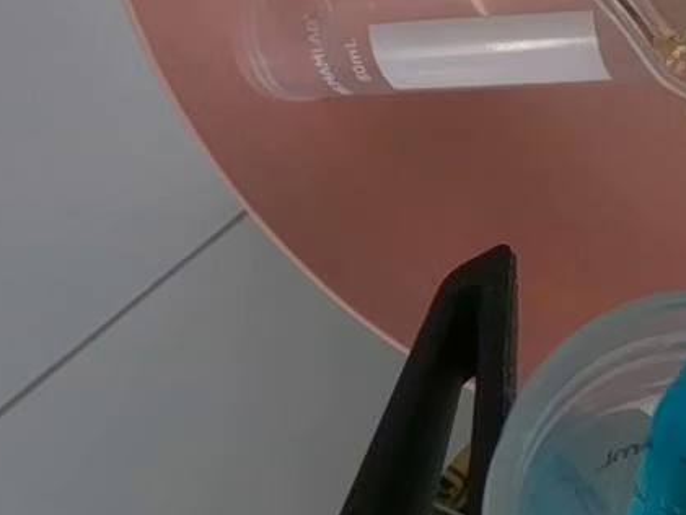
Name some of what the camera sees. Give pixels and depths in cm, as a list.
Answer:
- emptied tube (427, 30): 21.7 cm
- pink bowl (444, 176): 27.1 cm

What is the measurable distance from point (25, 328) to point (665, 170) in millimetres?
227

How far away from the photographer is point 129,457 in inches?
18.08

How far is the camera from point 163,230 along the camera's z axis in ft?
1.325

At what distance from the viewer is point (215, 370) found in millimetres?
478

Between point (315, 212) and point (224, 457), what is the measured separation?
0.279 metres

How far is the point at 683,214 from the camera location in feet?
0.755

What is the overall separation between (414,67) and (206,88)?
0.058 m

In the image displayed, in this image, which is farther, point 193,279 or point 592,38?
point 193,279

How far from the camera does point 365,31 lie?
0.740 ft

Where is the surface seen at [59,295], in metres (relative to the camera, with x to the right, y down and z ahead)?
(-0.092, 0.014, 0.381)

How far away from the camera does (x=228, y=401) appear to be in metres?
0.501

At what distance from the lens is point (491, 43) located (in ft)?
0.688

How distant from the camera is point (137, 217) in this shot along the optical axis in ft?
1.282

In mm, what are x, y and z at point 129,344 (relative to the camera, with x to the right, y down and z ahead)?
(-78, 34, 421)

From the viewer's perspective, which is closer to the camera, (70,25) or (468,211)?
(468,211)

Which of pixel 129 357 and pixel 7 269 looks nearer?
pixel 7 269
